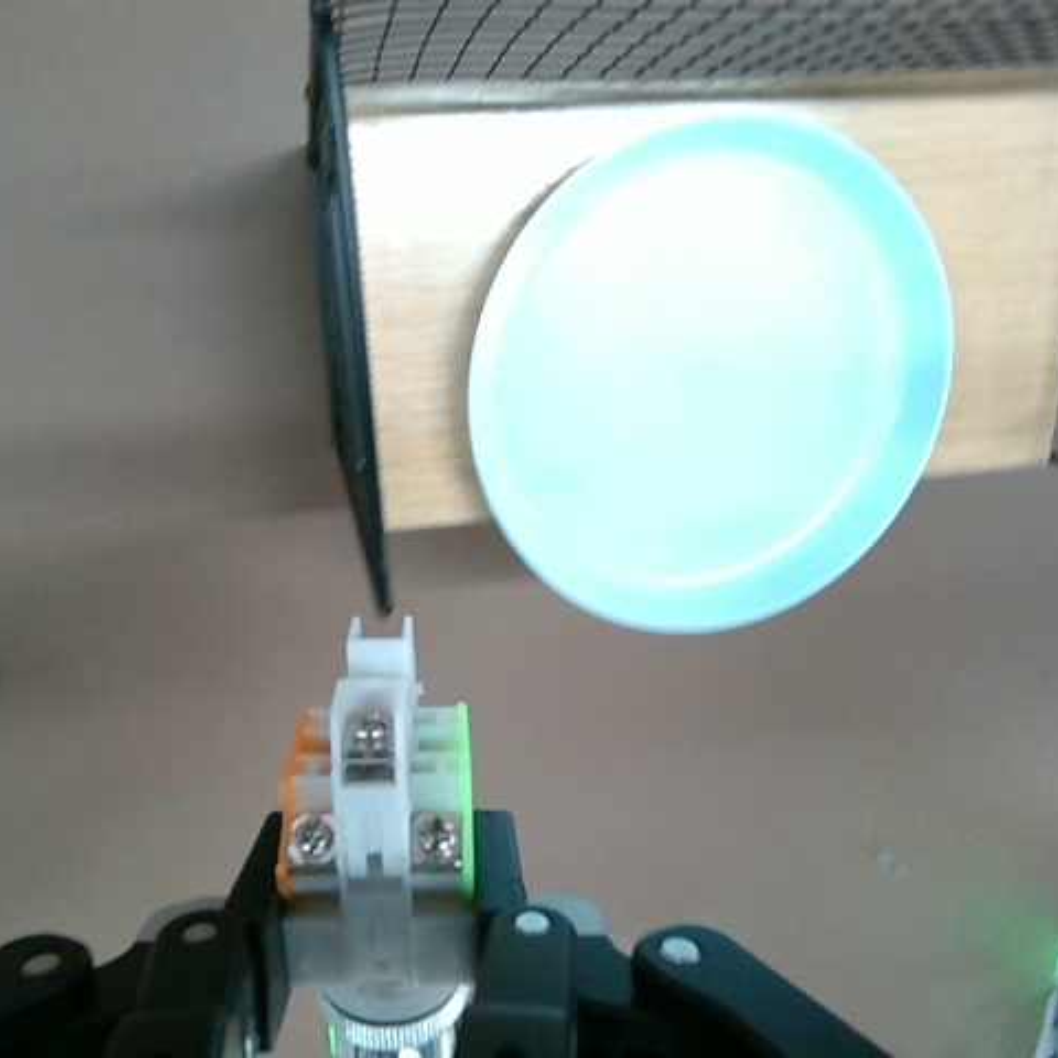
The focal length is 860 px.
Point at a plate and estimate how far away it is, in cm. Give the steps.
Pixel: (713, 351)
Opposite edges: (709, 117), (709, 629)
Span in pixels = 629 - 117 = 512 px
Real span ≈ 18.2 cm
Distance = focal length × real span / span in pixels = 860 × 18.2 / 512 = 30.6 cm
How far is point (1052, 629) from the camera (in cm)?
58.9
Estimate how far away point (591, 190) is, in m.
0.285
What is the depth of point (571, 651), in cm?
53.3
